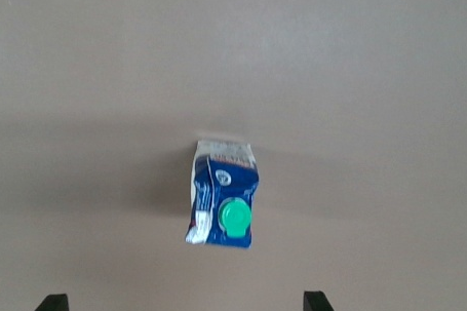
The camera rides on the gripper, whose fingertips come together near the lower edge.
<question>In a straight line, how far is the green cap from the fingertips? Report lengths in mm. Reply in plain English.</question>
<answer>229 mm away.</answer>
